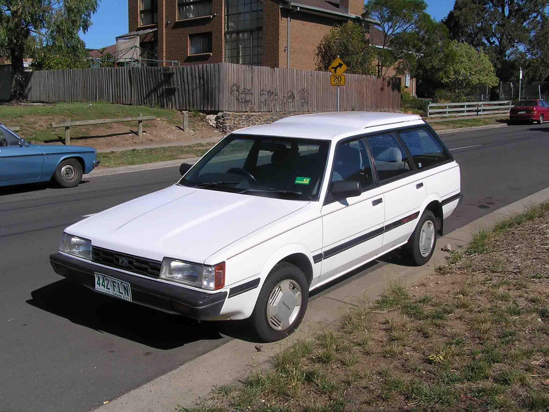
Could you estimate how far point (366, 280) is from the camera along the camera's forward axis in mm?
6145

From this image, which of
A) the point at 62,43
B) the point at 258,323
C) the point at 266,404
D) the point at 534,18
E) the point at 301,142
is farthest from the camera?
the point at 534,18

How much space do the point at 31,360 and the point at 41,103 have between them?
2666cm

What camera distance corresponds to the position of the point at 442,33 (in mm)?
32594

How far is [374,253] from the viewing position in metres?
5.77

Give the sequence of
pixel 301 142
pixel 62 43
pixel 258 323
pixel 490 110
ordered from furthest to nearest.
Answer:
pixel 490 110 → pixel 62 43 → pixel 301 142 → pixel 258 323

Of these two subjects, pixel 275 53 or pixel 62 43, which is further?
pixel 275 53

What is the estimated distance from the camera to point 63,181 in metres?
12.3

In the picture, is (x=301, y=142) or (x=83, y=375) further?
(x=301, y=142)

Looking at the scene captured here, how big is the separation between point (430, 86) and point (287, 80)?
2505 cm

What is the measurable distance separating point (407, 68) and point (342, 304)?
28805mm

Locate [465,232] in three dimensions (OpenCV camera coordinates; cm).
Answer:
(268, 38, 805)

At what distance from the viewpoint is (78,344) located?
15.1ft

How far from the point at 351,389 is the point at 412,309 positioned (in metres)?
1.53

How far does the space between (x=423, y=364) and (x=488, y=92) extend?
2176 inches

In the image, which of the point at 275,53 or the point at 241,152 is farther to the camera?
the point at 275,53

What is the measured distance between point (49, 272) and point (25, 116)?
16623 millimetres

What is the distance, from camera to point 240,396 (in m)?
3.63

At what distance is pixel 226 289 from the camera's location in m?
4.06

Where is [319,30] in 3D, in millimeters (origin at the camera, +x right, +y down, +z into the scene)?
(2515, -9783, 31906)

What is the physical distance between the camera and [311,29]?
3141 centimetres

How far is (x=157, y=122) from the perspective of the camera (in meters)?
22.7

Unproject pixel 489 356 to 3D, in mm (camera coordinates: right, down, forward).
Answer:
(1474, 1031, 3926)
